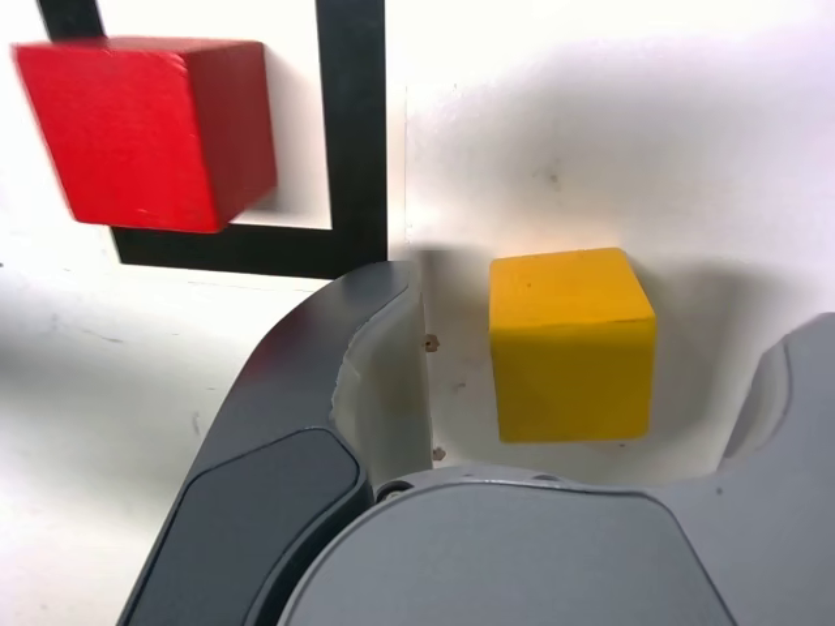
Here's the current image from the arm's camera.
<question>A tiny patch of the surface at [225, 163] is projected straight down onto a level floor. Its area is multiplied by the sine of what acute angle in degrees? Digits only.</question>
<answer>0</answer>
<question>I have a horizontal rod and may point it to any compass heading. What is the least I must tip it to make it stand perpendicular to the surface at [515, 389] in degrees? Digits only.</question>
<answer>87</answer>
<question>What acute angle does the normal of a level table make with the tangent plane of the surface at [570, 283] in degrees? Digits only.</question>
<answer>0</answer>
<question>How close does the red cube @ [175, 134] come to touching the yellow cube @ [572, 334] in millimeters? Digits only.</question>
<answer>69</answer>
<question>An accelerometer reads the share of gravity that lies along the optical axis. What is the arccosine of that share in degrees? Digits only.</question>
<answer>32</answer>
